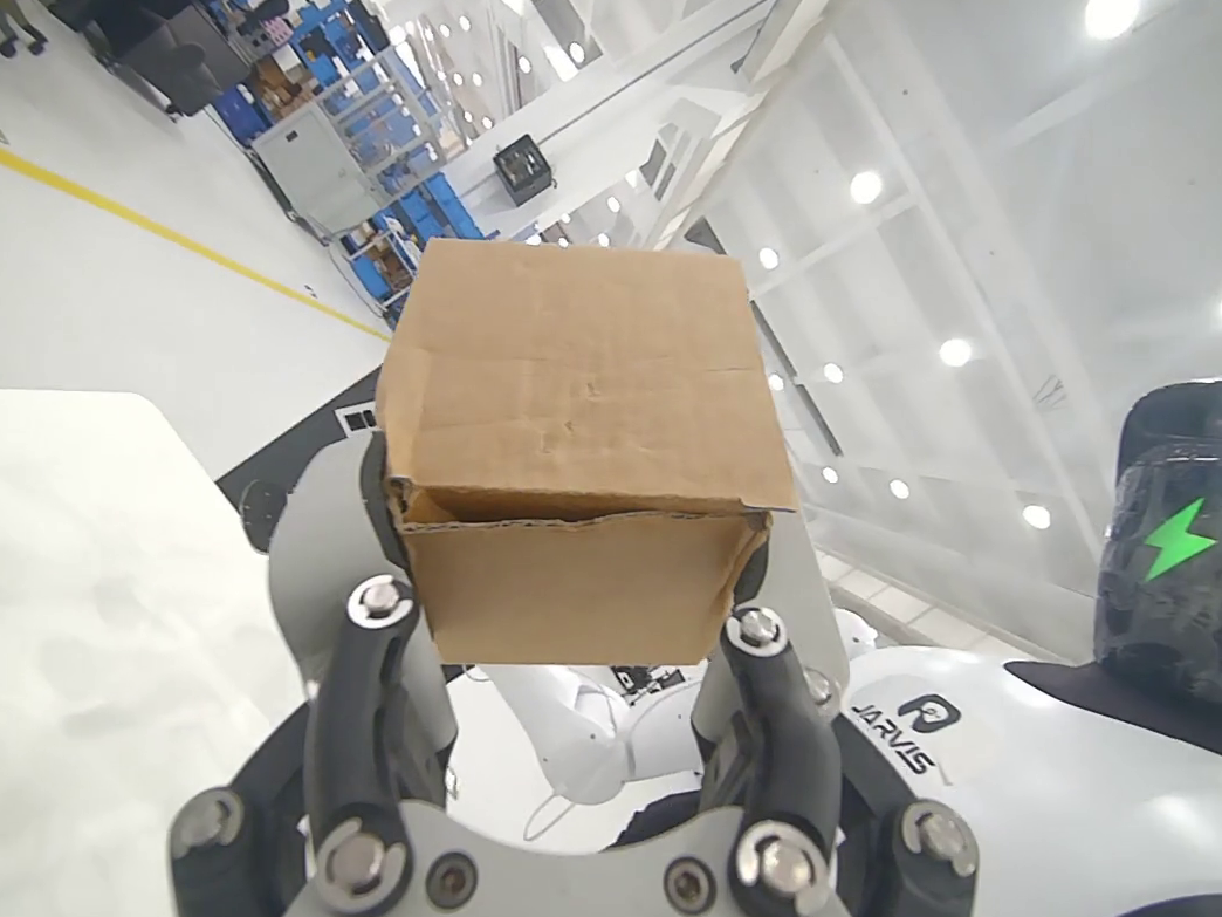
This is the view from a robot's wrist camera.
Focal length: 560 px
(1) Set the gripper width for the carton: how wide is it, in cm?
Solution: 7.5 cm.
(2) Give me the range from the camera to the carton. In cm, please.
Solution: 10.6 cm.
